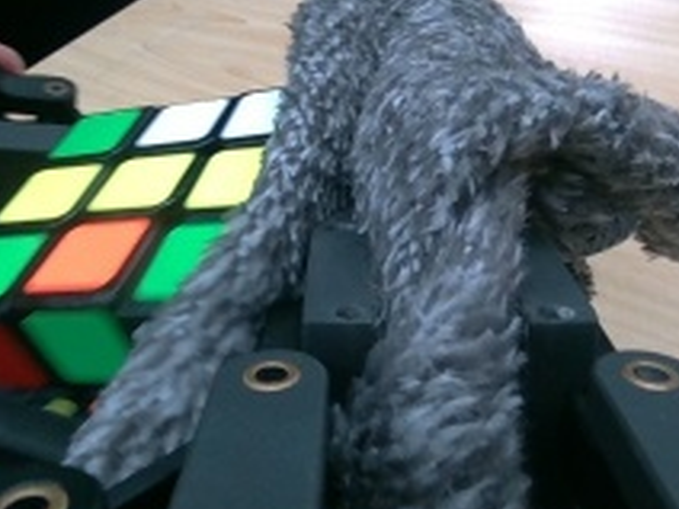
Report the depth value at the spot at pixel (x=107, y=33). 53.4 centimeters.
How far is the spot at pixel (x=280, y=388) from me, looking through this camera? 6.8 centimeters.
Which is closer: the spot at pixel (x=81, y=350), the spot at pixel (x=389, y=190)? The spot at pixel (x=389, y=190).
